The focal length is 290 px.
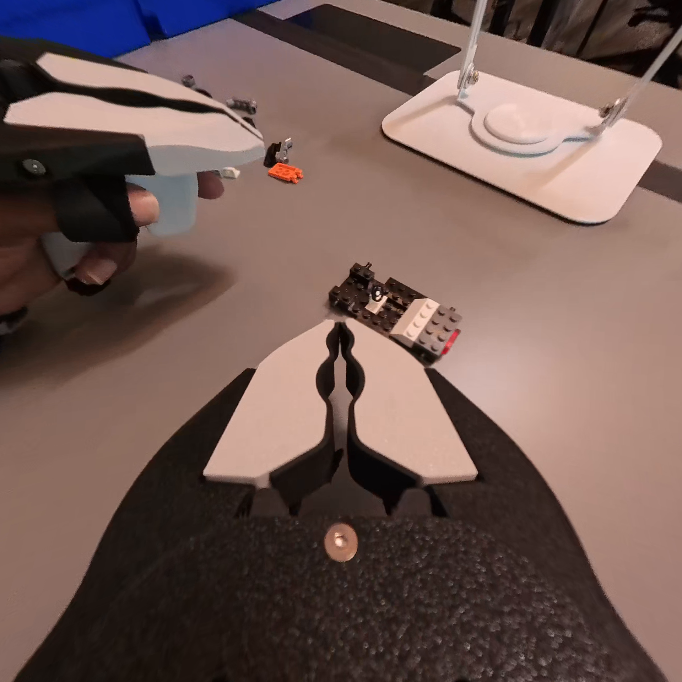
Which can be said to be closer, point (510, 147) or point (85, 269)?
point (85, 269)

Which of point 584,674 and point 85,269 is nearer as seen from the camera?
point 584,674

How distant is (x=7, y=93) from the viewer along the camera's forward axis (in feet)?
0.39

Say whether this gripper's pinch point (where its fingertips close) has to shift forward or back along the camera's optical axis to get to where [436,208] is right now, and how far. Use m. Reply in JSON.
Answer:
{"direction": "forward", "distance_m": 0.095}

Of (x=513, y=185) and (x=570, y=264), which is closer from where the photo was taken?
(x=570, y=264)

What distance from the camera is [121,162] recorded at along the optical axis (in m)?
0.11

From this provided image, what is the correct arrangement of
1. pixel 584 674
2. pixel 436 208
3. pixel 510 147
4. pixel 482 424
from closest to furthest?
1. pixel 584 674
2. pixel 482 424
3. pixel 436 208
4. pixel 510 147

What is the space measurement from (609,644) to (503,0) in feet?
6.93

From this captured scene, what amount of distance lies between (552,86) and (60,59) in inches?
17.36

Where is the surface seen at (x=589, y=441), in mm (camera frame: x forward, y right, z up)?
(154, 134, -54)

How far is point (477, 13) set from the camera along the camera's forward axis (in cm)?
24.3

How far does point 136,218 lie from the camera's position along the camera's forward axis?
129 millimetres

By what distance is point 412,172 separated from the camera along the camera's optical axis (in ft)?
0.86

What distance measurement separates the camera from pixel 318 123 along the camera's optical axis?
30.0 cm

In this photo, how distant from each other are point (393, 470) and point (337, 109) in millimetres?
375

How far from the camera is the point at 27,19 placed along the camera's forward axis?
31.1 cm

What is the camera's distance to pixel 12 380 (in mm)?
178

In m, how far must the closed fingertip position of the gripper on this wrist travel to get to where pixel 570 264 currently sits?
0.19

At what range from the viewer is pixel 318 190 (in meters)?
0.25

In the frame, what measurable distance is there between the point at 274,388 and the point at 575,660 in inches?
3.03

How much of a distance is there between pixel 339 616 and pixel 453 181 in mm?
296

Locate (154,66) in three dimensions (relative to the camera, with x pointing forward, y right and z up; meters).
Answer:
(0.367, -0.239, 0.351)

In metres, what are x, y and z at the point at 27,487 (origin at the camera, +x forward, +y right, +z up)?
(0.151, -0.165, -0.077)

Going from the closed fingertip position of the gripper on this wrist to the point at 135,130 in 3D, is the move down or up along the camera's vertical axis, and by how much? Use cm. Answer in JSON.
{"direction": "up", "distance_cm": 7.4}

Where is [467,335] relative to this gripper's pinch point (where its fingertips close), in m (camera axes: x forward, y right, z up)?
(0.041, 0.082, -0.005)

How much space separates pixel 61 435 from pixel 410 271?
0.24m

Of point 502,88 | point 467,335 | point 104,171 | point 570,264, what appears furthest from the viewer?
point 502,88
